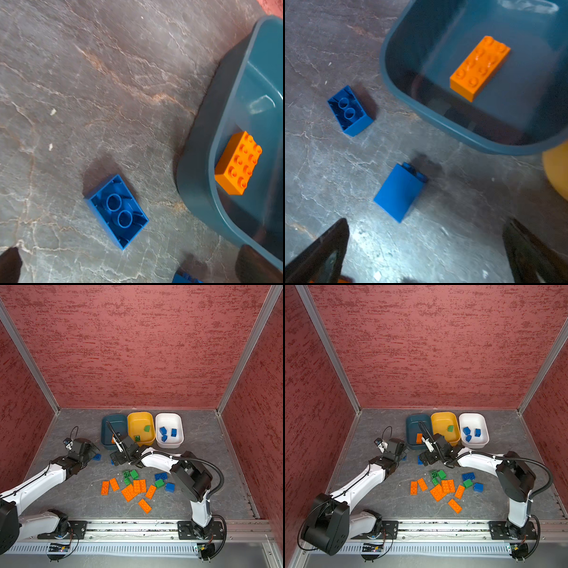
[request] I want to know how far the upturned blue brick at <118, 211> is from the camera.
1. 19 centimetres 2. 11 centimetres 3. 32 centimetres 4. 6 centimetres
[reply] 1.
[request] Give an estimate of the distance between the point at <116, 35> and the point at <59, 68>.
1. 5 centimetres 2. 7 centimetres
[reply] 2.
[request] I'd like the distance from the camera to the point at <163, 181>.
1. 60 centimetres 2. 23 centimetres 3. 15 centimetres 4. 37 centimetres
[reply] 2.
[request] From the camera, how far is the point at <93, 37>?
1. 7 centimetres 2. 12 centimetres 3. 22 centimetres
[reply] 3.
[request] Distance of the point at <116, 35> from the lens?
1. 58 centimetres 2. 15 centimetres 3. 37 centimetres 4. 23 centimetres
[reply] 4.
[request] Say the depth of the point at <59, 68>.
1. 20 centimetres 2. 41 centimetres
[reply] 1.
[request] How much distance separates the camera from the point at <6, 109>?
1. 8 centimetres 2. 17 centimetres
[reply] 2.
